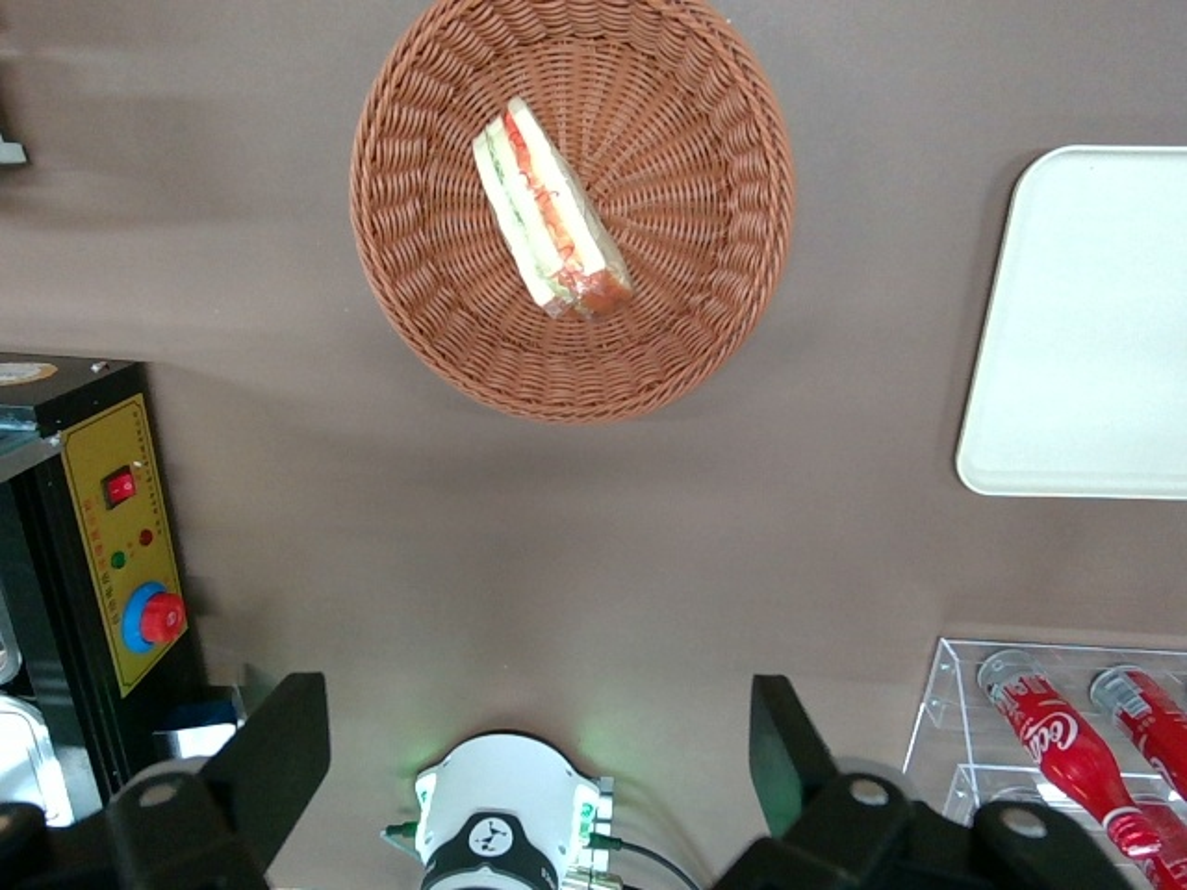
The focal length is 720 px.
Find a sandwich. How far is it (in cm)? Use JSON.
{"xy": [548, 212], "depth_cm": 43.3}
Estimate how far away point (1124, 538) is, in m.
0.611
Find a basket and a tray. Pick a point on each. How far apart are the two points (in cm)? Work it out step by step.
Basket: pixel (687, 334), depth ≈ 52.7 cm
Tray: pixel (1095, 334), depth ≈ 54.4 cm
Difference across the image ≈ 31.4 cm
Depth difference = 54.4 - 52.7 = 1.7 cm
Distance = √(difference across the image² + depth difference²) = √(31.4² + 1.7²) = 31.4 cm
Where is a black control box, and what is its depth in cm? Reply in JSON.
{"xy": [121, 559], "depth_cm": 56.8}
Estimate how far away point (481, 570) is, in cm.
64.7
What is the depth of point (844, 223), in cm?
52.1
